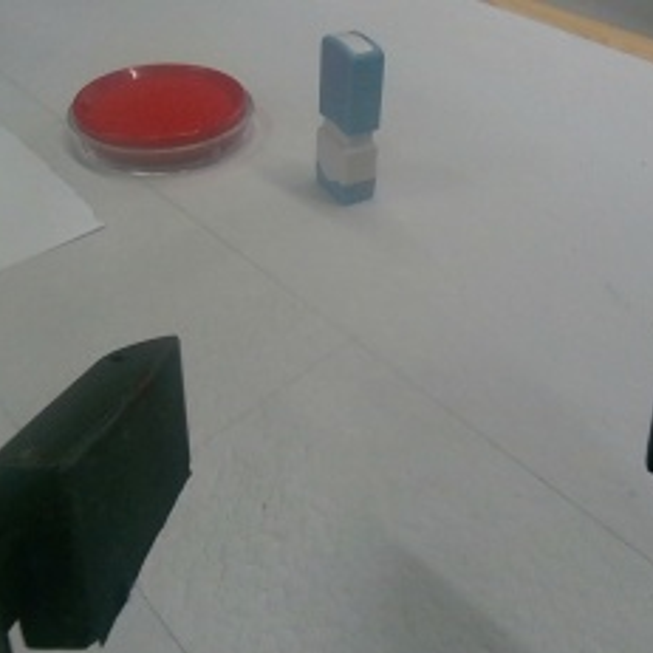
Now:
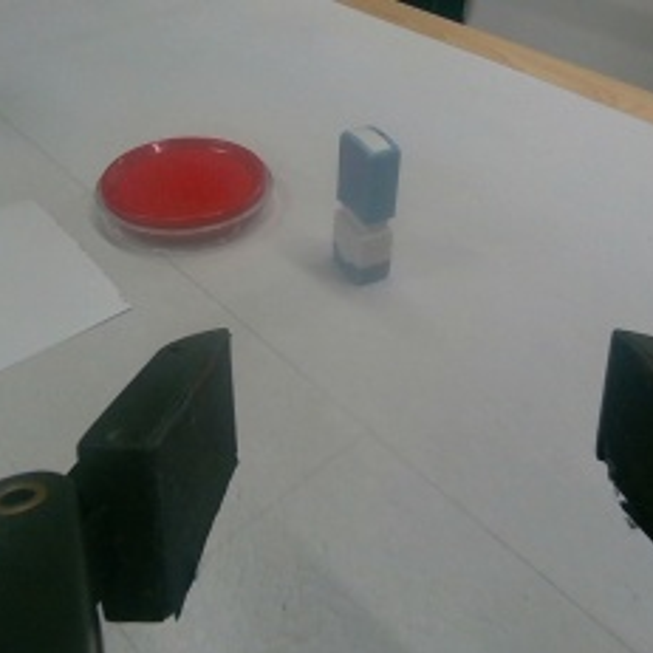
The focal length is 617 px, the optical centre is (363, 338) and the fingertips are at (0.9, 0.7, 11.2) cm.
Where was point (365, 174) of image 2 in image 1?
[347, 77]
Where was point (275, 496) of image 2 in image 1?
[255, 399]
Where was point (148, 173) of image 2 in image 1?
[122, 97]
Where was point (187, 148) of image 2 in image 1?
[164, 73]
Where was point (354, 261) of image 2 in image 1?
[338, 179]
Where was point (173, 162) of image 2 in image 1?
[149, 86]
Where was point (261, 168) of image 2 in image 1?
[241, 92]
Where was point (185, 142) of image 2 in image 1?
[161, 68]
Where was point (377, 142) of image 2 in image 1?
[360, 45]
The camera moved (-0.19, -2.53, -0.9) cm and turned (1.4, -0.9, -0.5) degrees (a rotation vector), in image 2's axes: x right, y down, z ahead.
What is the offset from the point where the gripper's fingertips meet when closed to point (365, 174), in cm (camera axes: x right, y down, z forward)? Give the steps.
Match in image 1: (347, 77)
Lens distortion: small
Without the rotation = (347, 77) rotated by (-1.4, 0.9, 0.5) degrees = (359, 95)
Shift in y = 95 − 174 = -79 px
Pixels from centre = 95 − 338 = -243 px
Depth = (focal length × move down − pixels from centre × move ahead) ÷ shift = (617 × (-2.53) − (-243) × (-0.9)) ÷ (-79) = (-1561.01 − 218.7) ÷ (-79) = -1779.71 ÷ (-79) = 22.5 cm
Right of the camera = (x − centre x) × depth ÷ focal length = (365 − 363) × 22.5 ÷ 617 = 0.1 cm
Down from the camera = (y − centre y) × depth ÷ focal length = (174 − 338) × 22.5 ÷ 617 = -6.0 cm
From the fingertips = (right, down, depth) − fingertips = (0.1, -6.0, 22.5) − (0.9, 0.7, 11.2) = (-0.8, -6.7, 11.3) cm
Between the fingers? no
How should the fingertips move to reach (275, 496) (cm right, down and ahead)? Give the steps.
Match in image 1: (255, 399)
Lens distortion: small
Without the rotation = (255, 399) rotated by (-1.4, 0.9, 0.5) degrees = (264, 413)
Shift in y = 413 − 496 = -83 px
Pixels from centre = 413 − 338 = 75 px
Depth = (focal length × move down − pixels from centre × move ahead) ÷ shift = (617 × (-2.53) − 75 × (-0.9)) ÷ (-83) = (-1561.01 − (-67.5)) ÷ (-83) = -1493.51 ÷ (-83) = 18.0 cm
Right of the camera = (x − centre x) × depth ÷ focal length = (275 − 363) × 18.0 ÷ 617 = -2.6 cm
Down from the camera = (y − centre y) × depth ÷ focal length = (496 − 338) × 18.0 ÷ 617 = 4.6 cm
From the fingertips = (right, down, depth) − fingertips = (-2.6, 4.6, 18.0) − (0.9, 0.7, 11.2) = (-3.5, 3.9, 6.8) cm
Between the fingers? no
